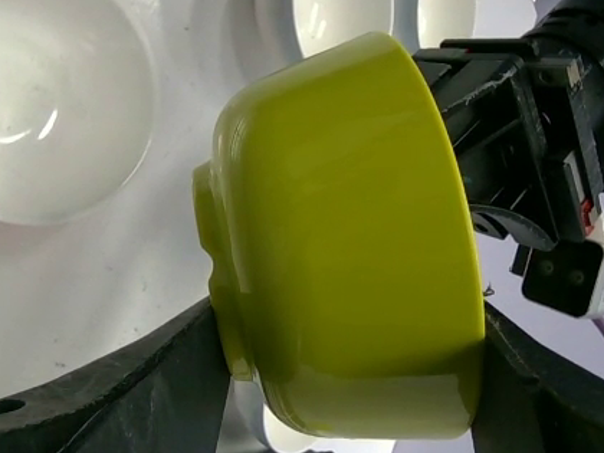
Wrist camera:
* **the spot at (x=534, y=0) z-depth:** 85.5 cm
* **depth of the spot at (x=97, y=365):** 9.9 cm
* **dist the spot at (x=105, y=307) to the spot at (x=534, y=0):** 80.0 cm
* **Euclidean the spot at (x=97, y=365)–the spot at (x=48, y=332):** 26.8 cm
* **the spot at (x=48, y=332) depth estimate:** 34.0 cm
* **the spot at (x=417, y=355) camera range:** 11.2 cm
